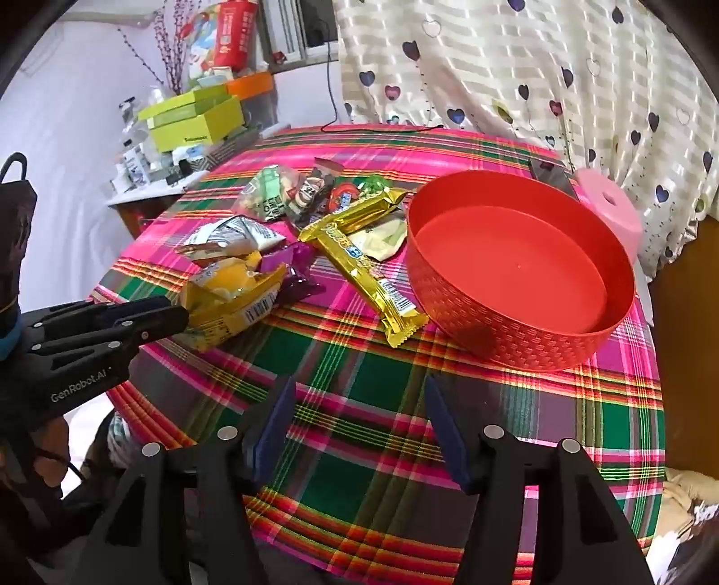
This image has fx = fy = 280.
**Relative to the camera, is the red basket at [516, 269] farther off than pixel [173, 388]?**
yep

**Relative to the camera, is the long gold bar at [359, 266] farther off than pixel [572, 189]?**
nope

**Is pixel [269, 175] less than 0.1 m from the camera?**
nope

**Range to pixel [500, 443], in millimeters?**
About 66 mm from the camera.

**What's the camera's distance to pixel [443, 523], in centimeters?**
Its depth is about 11.7 cm.

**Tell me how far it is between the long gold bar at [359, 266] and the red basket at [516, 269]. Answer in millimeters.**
About 146 mm.

